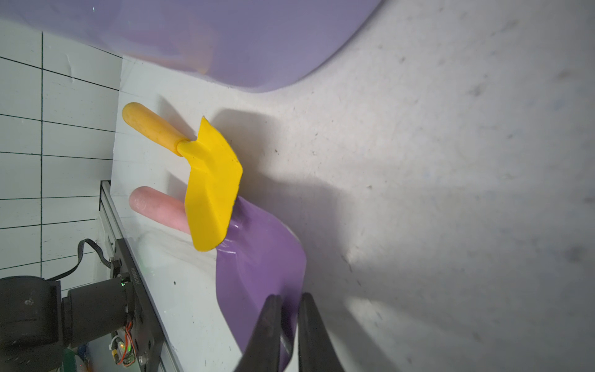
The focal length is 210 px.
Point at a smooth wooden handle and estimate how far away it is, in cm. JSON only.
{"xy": [151, 126], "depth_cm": 19.3}
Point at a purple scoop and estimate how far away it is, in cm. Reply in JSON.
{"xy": [261, 256], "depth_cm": 11.5}
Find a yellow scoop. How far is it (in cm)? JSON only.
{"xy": [215, 167], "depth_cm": 14.3}
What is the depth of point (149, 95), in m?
0.269
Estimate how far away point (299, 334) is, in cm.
8.2
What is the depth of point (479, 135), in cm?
6.3
